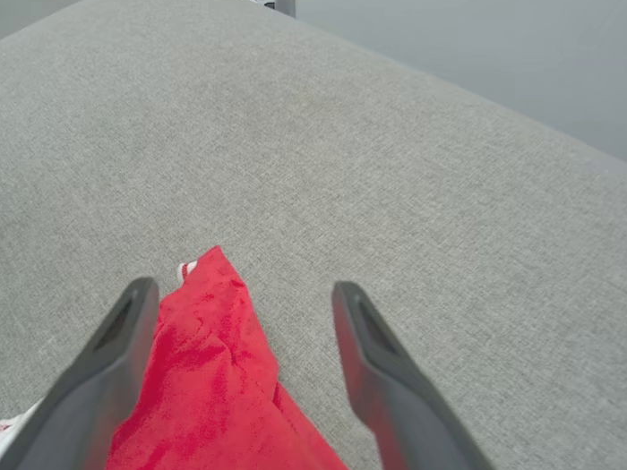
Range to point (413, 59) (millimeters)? around 634 millimeters
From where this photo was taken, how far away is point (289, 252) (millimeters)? around 249 millimeters
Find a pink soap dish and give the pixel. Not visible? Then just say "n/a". n/a
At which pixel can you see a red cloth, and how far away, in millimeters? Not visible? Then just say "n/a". (210, 431), 168 millimeters
